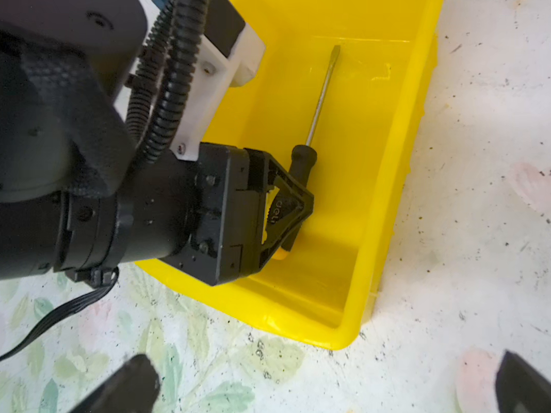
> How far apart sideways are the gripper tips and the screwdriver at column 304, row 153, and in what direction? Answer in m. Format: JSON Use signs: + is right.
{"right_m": -0.014}
